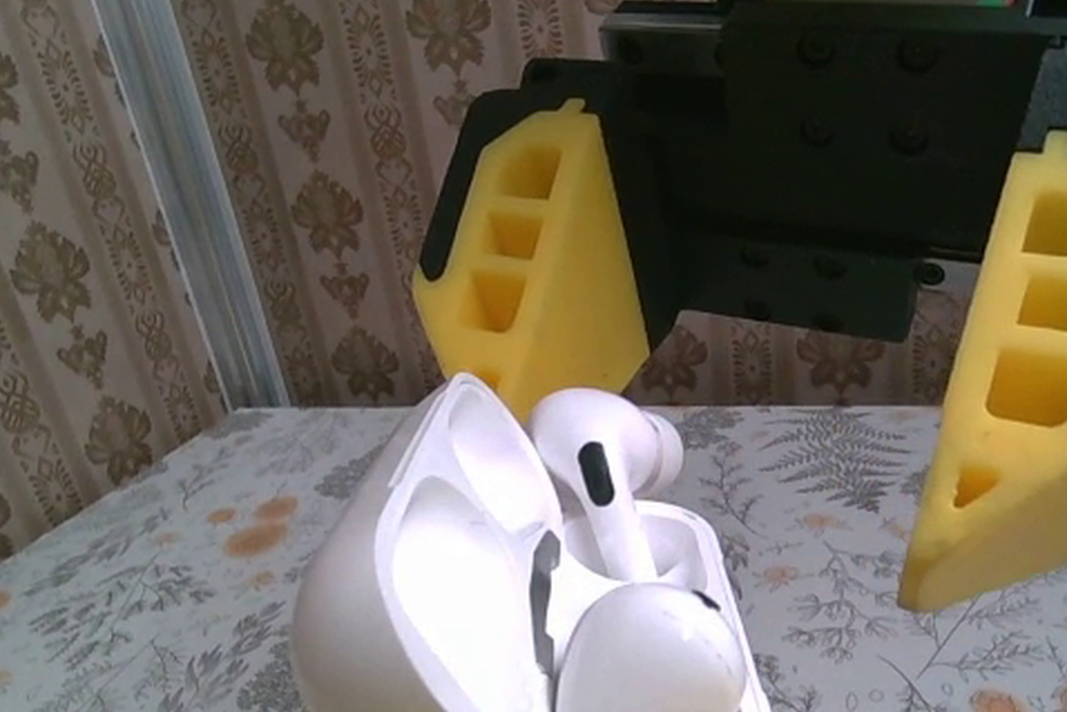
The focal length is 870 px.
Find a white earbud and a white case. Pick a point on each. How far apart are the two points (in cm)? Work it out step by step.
White earbud: at (655, 670), depth ≈ 6.6 cm
White case: at (423, 681), depth ≈ 5.6 cm
Offset in the image plane ≈ 1.5 cm
Depth offset = 6.6 − 5.6 = 1.0 cm
Straight-line distance = √(offset in the image plane² + depth offset²) = √(1.5² + 1.0²) = 1.8 cm
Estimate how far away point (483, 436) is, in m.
0.097
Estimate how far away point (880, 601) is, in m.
0.432
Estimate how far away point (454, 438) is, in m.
0.091
